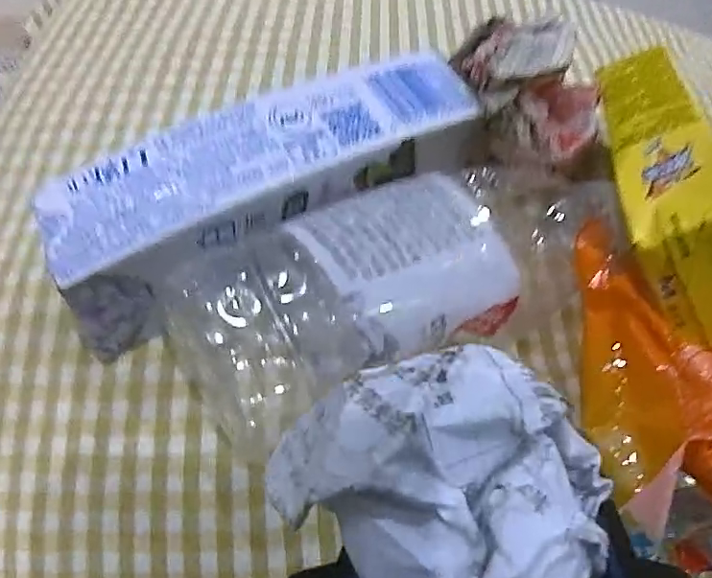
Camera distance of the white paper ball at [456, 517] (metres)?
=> 0.088 metres.
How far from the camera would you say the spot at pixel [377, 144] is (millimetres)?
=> 182 millimetres.
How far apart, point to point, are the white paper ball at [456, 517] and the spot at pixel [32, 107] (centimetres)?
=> 26.4 centimetres.
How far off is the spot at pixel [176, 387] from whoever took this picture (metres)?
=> 0.182 metres.
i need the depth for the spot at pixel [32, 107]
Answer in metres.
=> 0.243 metres.
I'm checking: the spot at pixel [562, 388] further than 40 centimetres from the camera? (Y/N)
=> N.
